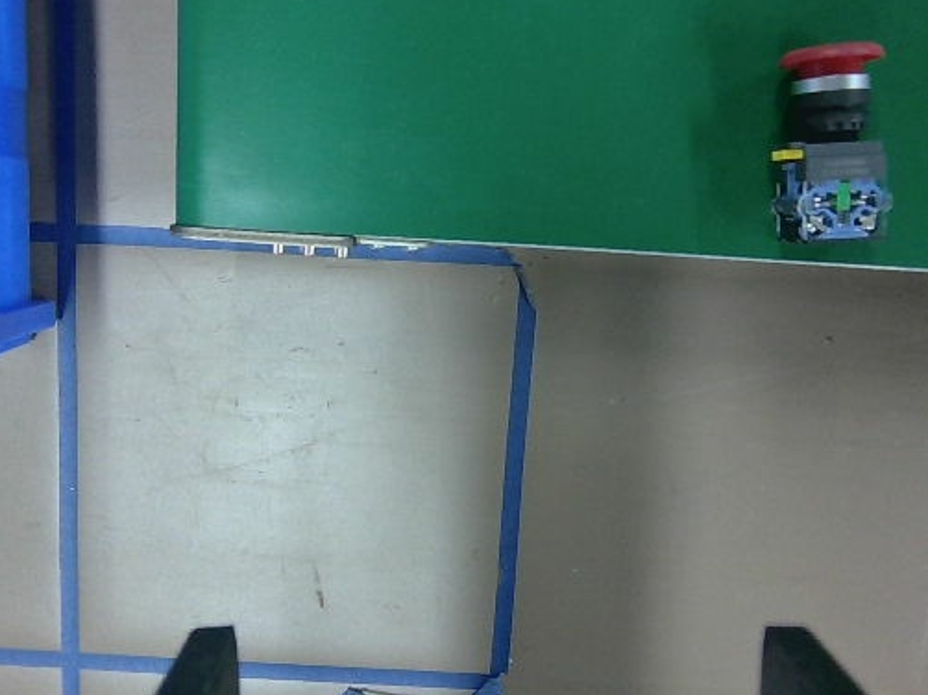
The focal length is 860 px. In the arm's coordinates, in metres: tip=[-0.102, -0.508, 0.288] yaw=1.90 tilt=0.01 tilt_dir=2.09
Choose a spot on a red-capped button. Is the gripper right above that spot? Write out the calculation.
Red-capped button: pixel (825, 60)
Spot straight below the gripper: (463, 381)
Error right in the picture ≈ 0.147 m
Error up in the picture ≈ 0.144 m
Picture right, in the arm's axes = (cos(yaw), sin(yaw)) = (cos(1.90), sin(1.90)) = (-0.323, 0.946)
Picture up, in the arm's axes = (-sin(yaw), cos(yaw)) = (-0.946, -0.323)
Move = error right · picture right + error up · picture up = 0.147 · (-0.323, 0.946) + 0.144 · (-0.946, -0.323) = (-0.184, 0.093) m
Goal = tip + move = (-0.102, -0.508) + (-0.184, 0.093) = (-0.286, -0.415) m
Length of the move = √((-0.184)² + 0.093²) = 0.206 m
Lined up (within 0.02 m)? 0.206 ≥ 0.02, so no
